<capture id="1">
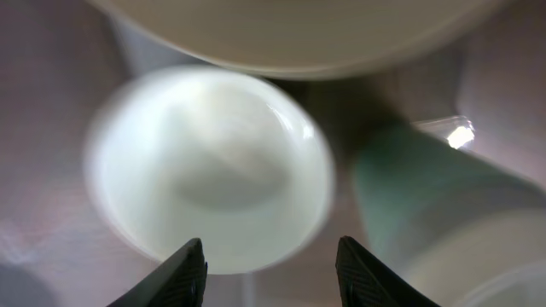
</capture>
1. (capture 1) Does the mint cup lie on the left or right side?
Right
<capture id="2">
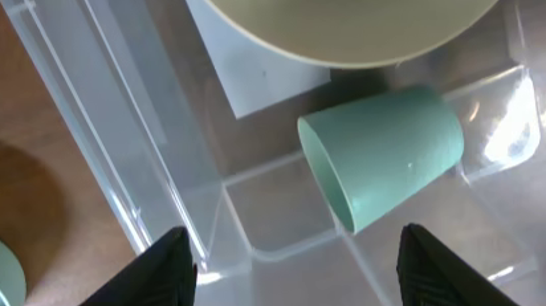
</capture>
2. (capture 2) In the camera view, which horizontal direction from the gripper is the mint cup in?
Right
